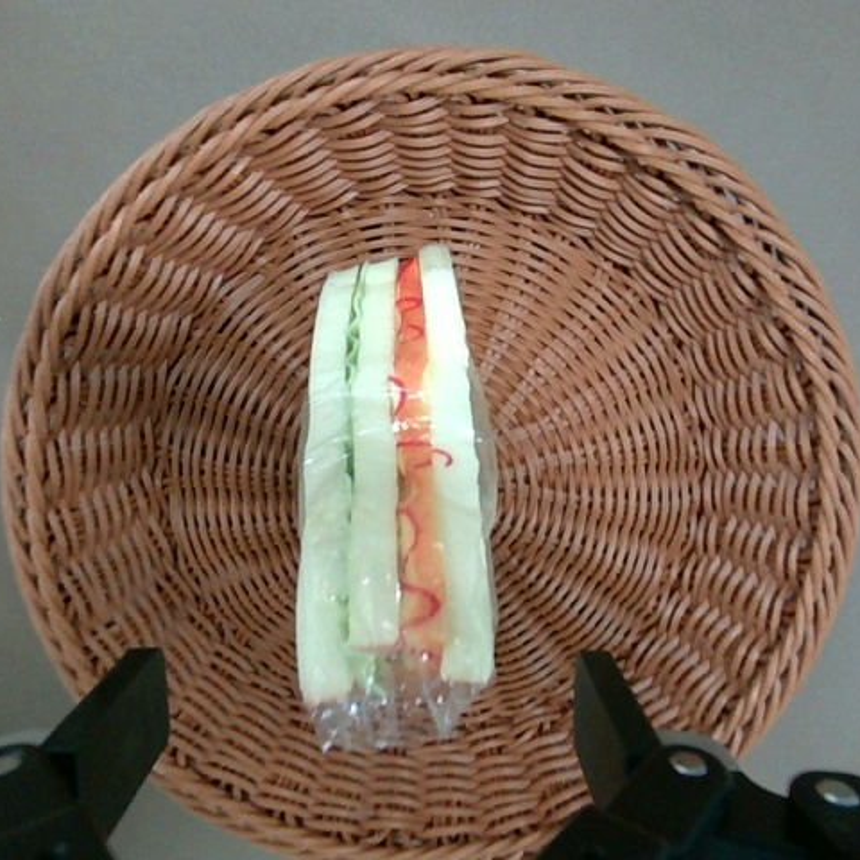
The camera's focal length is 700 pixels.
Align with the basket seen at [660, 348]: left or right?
right
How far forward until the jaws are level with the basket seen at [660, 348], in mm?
about 114 mm
